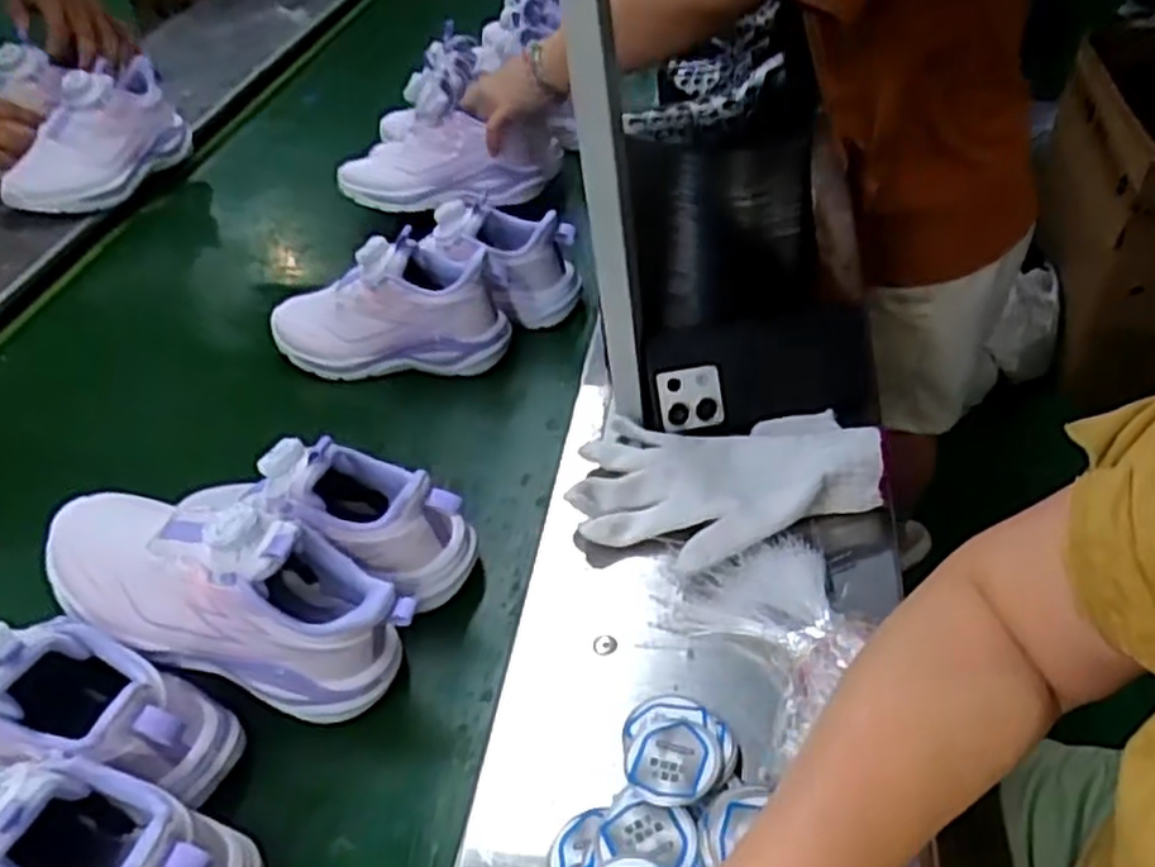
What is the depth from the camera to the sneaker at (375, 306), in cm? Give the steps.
Opposite edges: (269, 326), (509, 320)
Real size across the view ≈ 20.7 cm
Size in the image = sqrt((509 - 269)^2 + (326 - 320)^2) = 240 px
Focal length ≈ 880 px
Distance from the camera = focal length * real size / size in the image = 880 * 20.7 / 240 = 75.9 cm
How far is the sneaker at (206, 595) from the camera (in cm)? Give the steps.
Opposite edges: (53, 521), (402, 664)
Real size across the view ≈ 21.3 cm
Size in the image = sqrt((402 - 53)^2 + (664 - 521)^2) = 377 px
Distance from the camera = focal length * real size / size in the image = 880 * 21.3 / 377 = 49.7 cm
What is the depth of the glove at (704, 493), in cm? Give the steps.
Opposite edges: (566, 497), (882, 491)
Real size across the view ≈ 21.2 cm
Size in the image = sqrt((882 - 566)^2 + (497 - 491)^2) = 316 px
Distance from the camera = focal length * real size / size in the image = 880 * 21.2 / 316 = 59.0 cm
